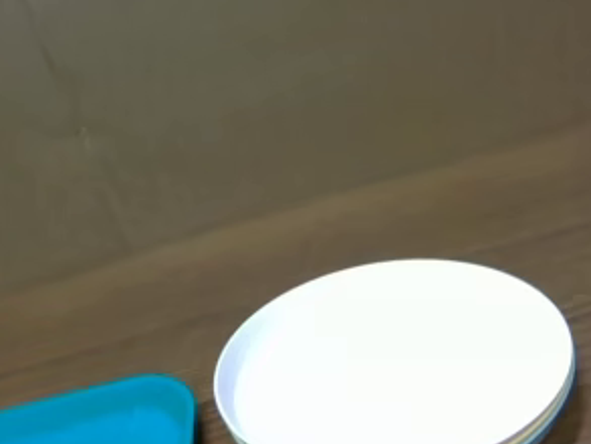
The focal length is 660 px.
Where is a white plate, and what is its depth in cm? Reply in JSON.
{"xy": [400, 362], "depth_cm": 36.9}
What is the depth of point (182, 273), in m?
0.575
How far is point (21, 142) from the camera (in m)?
0.613
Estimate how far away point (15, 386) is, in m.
0.500
